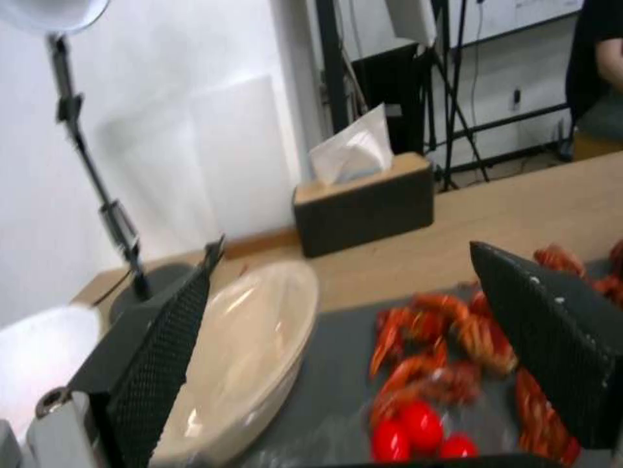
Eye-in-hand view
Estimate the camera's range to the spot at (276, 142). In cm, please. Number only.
55.3
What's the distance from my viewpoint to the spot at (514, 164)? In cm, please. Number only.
240.9
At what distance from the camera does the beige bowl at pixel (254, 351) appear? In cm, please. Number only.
34.7
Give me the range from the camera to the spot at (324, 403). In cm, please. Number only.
30.6
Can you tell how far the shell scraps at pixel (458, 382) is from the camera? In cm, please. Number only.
26.0
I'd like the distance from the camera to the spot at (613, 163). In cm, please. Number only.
52.1
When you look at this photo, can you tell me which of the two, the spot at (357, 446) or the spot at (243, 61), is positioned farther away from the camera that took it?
spot at (243, 61)
